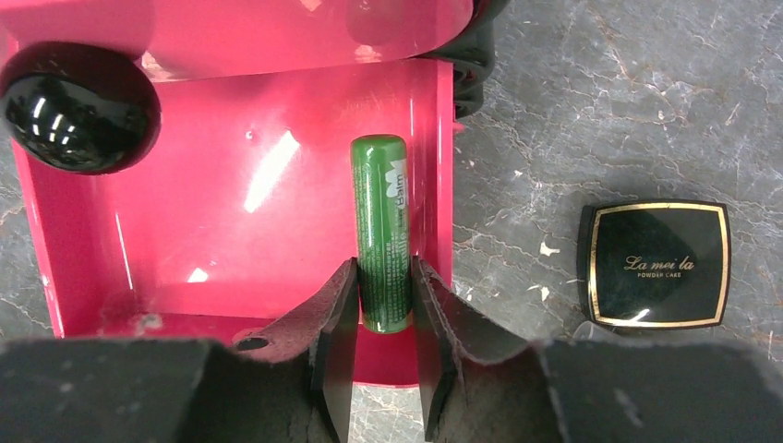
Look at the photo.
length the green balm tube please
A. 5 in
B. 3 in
B
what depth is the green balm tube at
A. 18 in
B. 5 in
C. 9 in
B
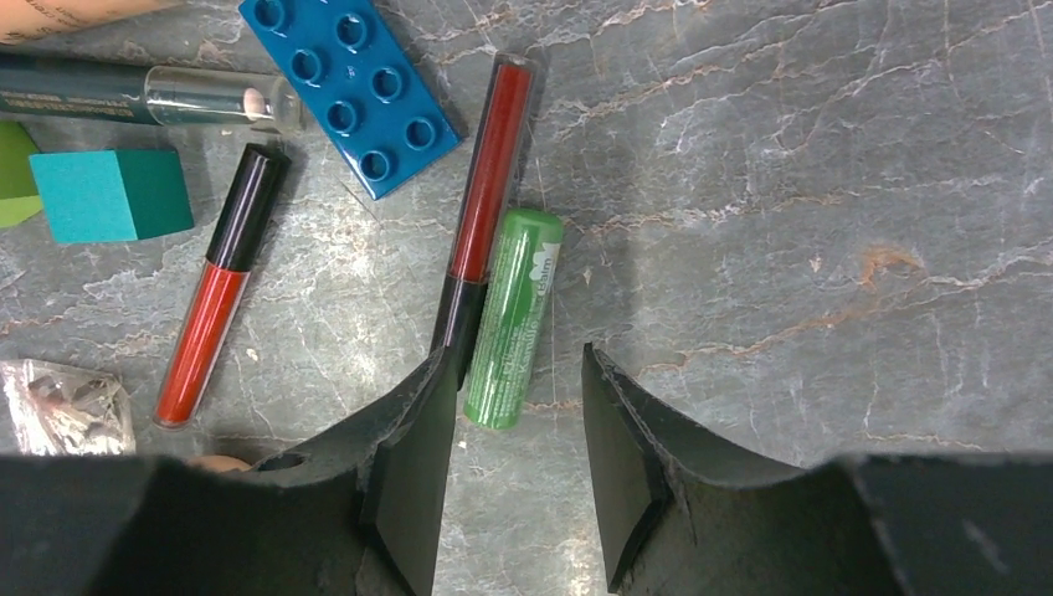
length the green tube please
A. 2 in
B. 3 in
B
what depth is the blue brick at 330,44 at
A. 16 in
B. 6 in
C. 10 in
B
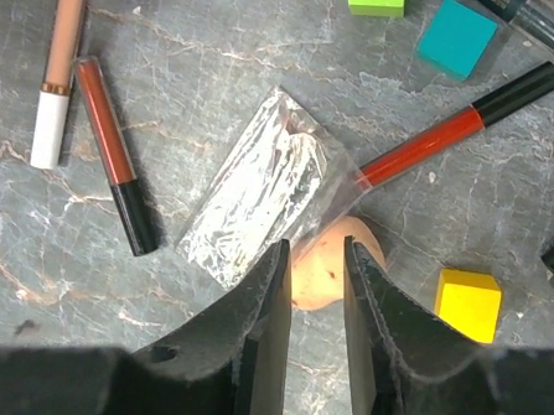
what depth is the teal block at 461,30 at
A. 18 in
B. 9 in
B
